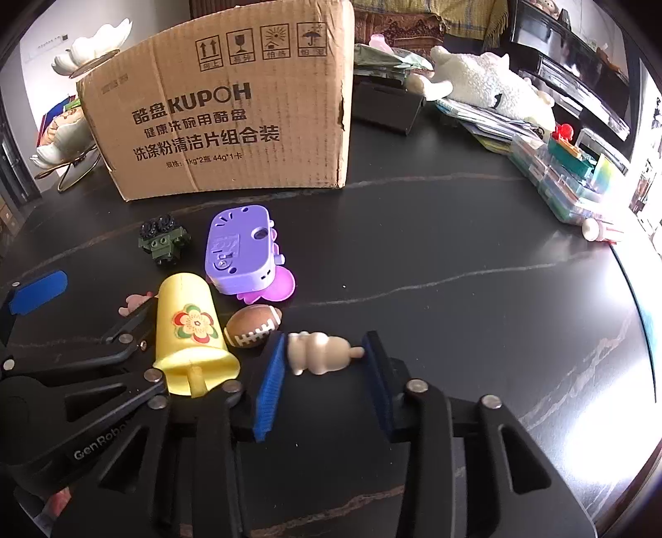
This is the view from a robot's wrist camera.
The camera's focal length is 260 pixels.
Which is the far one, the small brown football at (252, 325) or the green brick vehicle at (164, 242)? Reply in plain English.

That's the green brick vehicle.

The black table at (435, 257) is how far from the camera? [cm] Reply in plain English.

The camera is 16.3 centimeters from the black table at (435, 257).

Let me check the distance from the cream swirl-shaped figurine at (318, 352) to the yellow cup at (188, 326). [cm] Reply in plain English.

Best guess: 5.9 centimeters.

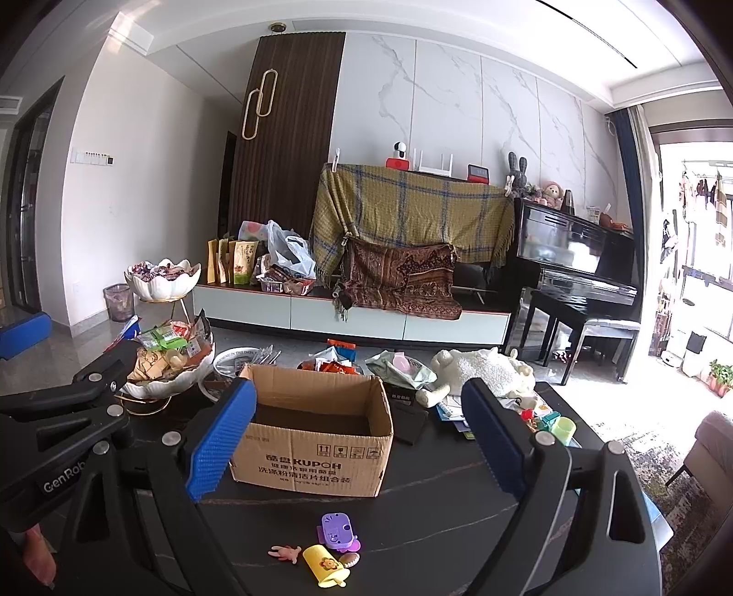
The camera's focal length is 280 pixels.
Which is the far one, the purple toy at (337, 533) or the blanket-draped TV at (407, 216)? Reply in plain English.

That's the blanket-draped TV.

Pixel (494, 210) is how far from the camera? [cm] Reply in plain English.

The camera is 161.4 centimeters from pixel (494, 210).

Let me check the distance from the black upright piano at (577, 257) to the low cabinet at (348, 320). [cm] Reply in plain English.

Best guess: 173.1 centimeters.

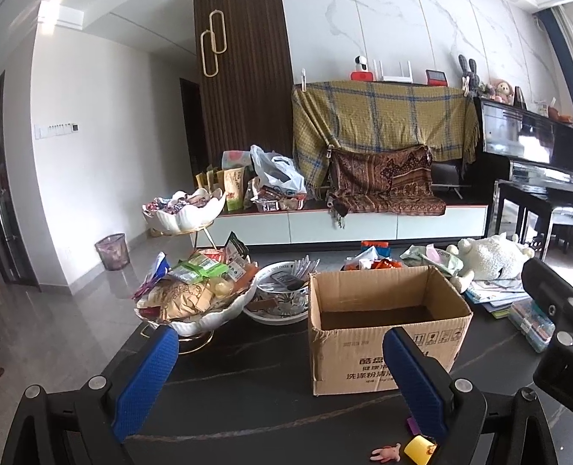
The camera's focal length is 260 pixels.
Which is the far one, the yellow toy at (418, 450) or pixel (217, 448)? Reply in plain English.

That's pixel (217, 448).

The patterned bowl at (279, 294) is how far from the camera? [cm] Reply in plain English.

The camera is 55.3 centimeters from the patterned bowl at (279, 294).

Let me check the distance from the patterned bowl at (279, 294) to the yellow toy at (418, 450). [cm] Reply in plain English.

Best guess: 40.9 centimeters.

